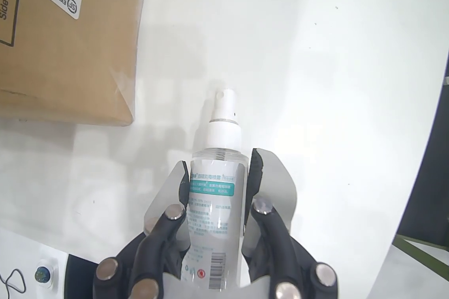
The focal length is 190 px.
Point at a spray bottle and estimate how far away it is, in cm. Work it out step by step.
Location: (218, 180)
Edge pixels: (190, 186), (245, 191)
Size in the image = √((245 − 190)² + (191 − 186)²) = 55 px
True size ≈ 3.4 cm
Distance = focal length × true size / size in the image = 190 × 3.4 / 55 = 11.7 cm
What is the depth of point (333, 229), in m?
0.205
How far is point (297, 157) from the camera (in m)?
0.202
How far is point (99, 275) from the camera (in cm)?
6.7
